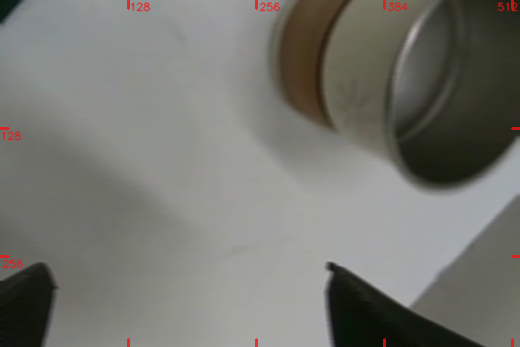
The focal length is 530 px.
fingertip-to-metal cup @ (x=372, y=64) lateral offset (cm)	5.8 right
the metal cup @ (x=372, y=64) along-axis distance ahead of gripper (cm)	6.5
